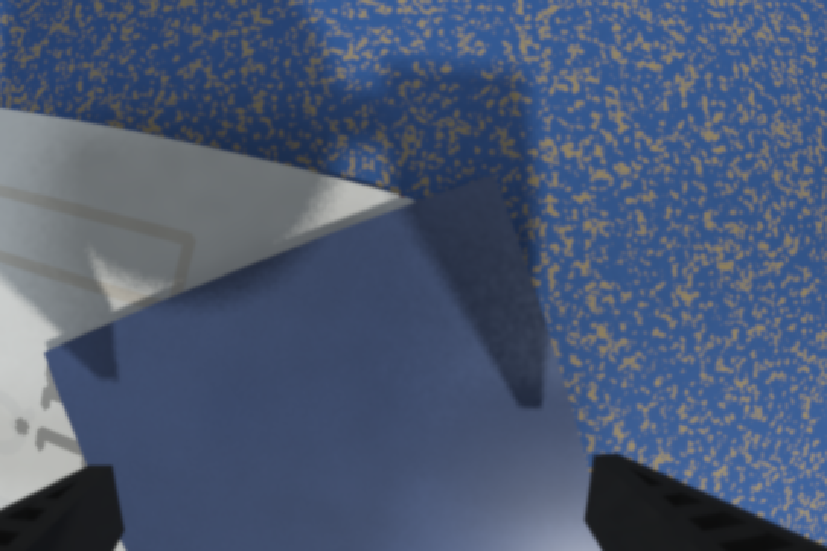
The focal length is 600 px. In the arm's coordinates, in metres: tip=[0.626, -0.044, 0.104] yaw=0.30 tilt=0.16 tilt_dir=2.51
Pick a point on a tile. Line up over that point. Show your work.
Tile: at (349, 461)
Where the gripper would land: (365, 454)
Offset right in the image ≈ -0.003 m
Offset up in the image ≈ -0.001 m
Image right, in the arm's axes = (cos(yaw), sin(yaw)) = (cos(0.30), sin(0.30)) = (0.955, 0.296)
Image up, in the arm's axes = (-sin(yaw), cos(yaw)) = (-0.296, 0.955)
Move = offset right · image right + offset up · image up = -0.003 · (0.955, 0.296) + (-0.001) · (-0.296, 0.955) = (-0.003, -0.002) m
New position = tip + move = (0.626, -0.044) + (-0.003, -0.002) = (0.623, -0.046) m
Distance to move = √((-0.003)² + (-0.002)²) = 0.004 m
Lined up to begin with (within 0.02 m)? 0.004 < 0.02, so yes
